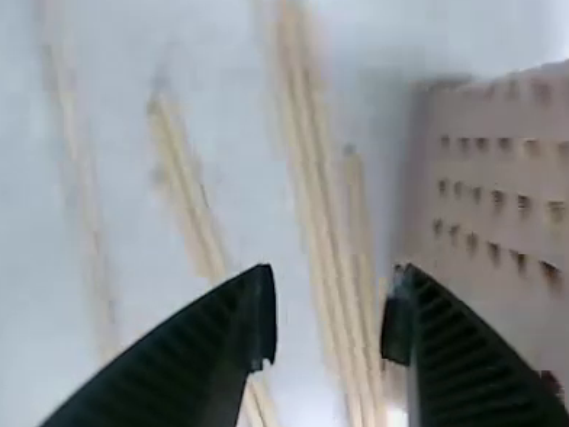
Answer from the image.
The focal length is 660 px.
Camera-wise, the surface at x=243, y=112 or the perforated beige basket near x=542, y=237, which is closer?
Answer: the perforated beige basket near x=542, y=237
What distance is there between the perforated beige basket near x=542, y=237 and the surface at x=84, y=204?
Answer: around 16.7 centimeters
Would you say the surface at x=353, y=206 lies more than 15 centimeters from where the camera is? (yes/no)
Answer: yes
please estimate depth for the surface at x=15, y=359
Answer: around 25.8 centimeters
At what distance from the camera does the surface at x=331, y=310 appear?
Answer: around 27.4 centimeters
